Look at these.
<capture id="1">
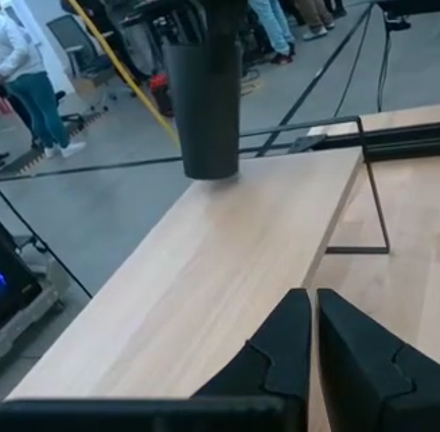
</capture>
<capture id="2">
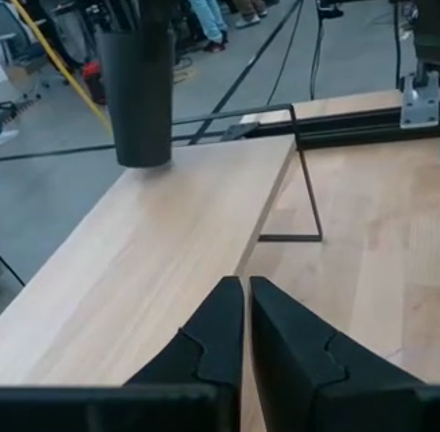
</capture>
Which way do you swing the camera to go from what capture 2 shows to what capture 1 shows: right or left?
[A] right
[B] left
[B]
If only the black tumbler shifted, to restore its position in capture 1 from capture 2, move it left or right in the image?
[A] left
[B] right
[B]
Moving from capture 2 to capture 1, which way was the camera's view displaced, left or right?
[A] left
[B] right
[A]
